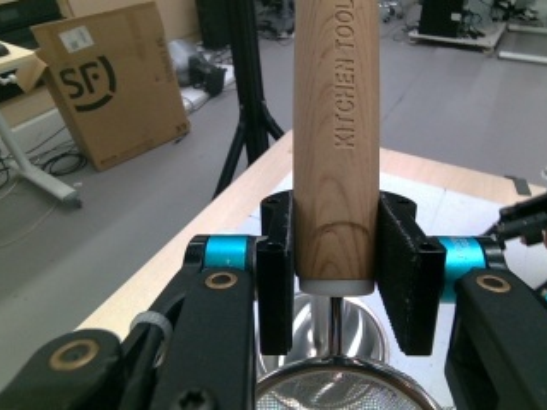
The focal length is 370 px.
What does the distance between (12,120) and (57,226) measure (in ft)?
3.54

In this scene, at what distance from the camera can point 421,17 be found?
2.79 metres

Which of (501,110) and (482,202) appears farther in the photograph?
(501,110)

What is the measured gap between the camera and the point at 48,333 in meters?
1.15

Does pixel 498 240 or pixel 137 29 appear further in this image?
pixel 137 29

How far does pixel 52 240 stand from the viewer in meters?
1.47

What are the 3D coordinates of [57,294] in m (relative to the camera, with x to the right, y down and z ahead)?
(-0.711, 0.297, 1.264)

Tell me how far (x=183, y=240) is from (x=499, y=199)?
51.1cm

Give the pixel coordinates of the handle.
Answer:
[335, 146]

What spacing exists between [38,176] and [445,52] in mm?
2820

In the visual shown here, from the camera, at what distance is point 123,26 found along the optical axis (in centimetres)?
157.5

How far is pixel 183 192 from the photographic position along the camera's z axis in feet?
5.39

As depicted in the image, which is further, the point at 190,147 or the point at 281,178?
the point at 190,147

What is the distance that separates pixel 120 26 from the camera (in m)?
1.56

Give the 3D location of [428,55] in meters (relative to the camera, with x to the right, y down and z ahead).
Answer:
(1.193, -1.152, 2.759)

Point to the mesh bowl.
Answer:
(339, 392)

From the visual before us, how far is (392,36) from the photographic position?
3121mm

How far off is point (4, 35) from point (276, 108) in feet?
4.77

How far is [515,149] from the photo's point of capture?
1736mm
